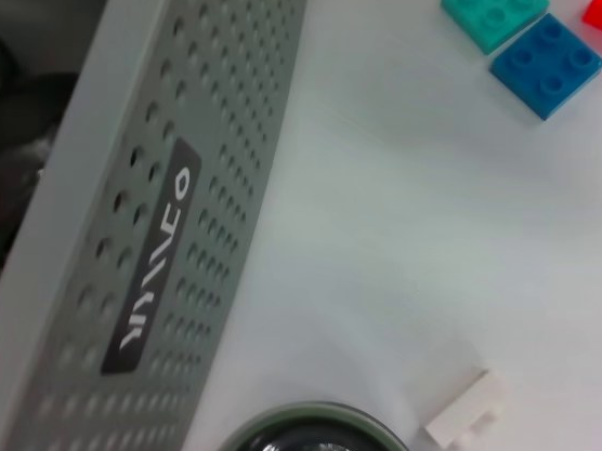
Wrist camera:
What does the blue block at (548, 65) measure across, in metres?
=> ~0.033 m
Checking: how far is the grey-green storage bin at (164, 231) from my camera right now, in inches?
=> ~6.4 in
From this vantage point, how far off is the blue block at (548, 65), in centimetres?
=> ~26.7 cm
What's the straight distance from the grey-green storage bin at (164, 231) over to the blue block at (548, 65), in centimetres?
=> ~18.0 cm
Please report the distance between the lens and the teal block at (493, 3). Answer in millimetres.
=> ~276 mm
